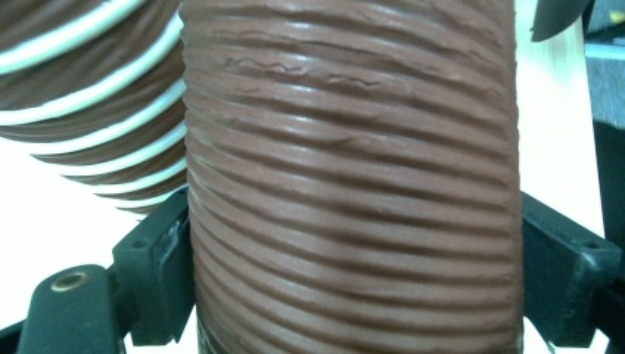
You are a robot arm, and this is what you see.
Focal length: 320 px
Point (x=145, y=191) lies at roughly 12.1 cm from the camera.
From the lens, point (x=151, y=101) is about 10.0 cm away.
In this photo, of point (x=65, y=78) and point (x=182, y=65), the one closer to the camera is point (x=65, y=78).
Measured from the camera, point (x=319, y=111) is 4.8 cm away.
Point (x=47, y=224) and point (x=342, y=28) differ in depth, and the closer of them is point (x=342, y=28).
